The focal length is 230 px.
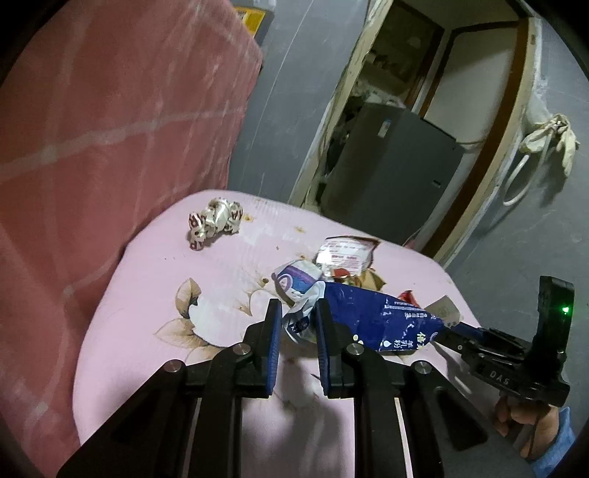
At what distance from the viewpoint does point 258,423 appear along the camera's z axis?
0.095 m

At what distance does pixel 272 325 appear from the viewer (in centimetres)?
9.2

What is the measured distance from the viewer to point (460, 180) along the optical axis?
977mm

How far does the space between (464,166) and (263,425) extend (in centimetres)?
140.8

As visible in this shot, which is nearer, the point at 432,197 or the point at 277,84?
the point at 277,84

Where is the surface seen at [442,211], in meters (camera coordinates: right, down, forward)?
(0.843, -0.210, 1.092)

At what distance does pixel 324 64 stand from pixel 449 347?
0.651m

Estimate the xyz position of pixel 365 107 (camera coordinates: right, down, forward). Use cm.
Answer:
(43.8, -87.7, 117.2)

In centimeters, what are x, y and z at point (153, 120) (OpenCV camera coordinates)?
(-11.6, -10.4, 13.5)

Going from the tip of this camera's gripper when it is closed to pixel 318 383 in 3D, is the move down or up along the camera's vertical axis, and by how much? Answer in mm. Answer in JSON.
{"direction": "down", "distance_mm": 53}

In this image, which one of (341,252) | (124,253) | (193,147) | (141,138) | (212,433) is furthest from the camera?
(193,147)

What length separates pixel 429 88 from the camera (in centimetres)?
127.9

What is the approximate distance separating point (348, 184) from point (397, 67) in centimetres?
130.1

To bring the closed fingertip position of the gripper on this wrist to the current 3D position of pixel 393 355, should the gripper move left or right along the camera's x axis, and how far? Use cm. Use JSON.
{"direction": "right", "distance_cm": 7.9}

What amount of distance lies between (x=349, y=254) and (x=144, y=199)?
0.218m

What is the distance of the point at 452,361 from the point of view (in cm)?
17.6

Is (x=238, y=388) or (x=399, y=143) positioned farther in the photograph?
(x=399, y=143)

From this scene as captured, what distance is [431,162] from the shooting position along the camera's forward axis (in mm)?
973

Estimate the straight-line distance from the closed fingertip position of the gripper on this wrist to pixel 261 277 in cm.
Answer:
6.8

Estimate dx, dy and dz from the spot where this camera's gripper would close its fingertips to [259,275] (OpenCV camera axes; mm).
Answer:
(-31, -11, 61)

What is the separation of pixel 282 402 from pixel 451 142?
52.53 inches

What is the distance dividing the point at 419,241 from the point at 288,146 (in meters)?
1.000

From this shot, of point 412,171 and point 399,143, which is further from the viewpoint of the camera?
point 412,171

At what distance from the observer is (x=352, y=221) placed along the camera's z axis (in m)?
1.171

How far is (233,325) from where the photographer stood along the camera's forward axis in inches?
5.53

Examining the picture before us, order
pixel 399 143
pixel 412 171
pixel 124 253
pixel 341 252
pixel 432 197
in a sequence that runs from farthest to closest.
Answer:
pixel 432 197 > pixel 412 171 > pixel 399 143 > pixel 341 252 > pixel 124 253

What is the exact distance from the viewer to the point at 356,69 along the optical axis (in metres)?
0.462
